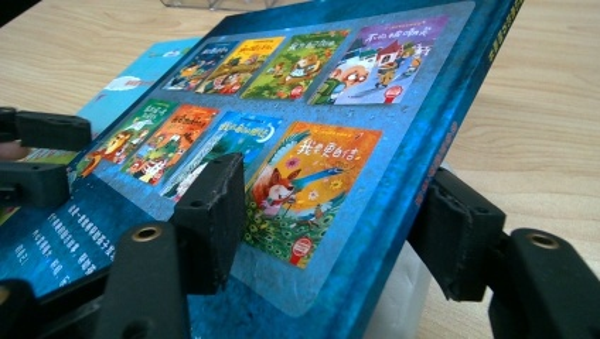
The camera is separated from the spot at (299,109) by twelve centimetres.
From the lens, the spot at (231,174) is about eight centimetres away.
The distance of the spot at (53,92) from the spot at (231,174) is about thirty-six centimetres.
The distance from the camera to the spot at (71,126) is twenty centimetres.
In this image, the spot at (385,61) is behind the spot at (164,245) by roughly five centimetres.
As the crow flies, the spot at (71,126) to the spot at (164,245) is nineteen centimetres.
